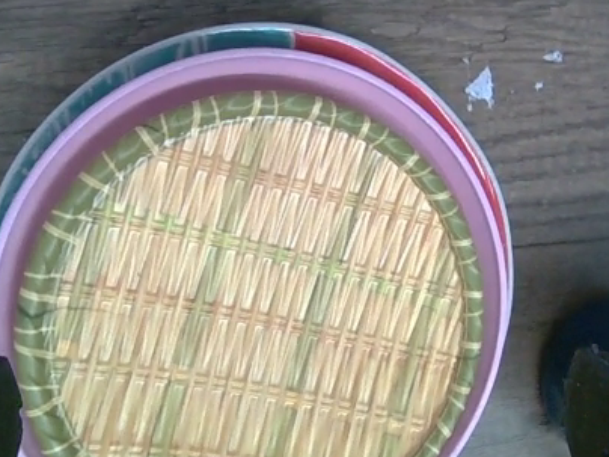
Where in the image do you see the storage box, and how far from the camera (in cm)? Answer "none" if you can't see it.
none

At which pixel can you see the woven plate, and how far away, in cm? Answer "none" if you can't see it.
(x=252, y=320), 23 cm

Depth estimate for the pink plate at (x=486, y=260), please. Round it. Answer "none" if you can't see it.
24 cm.

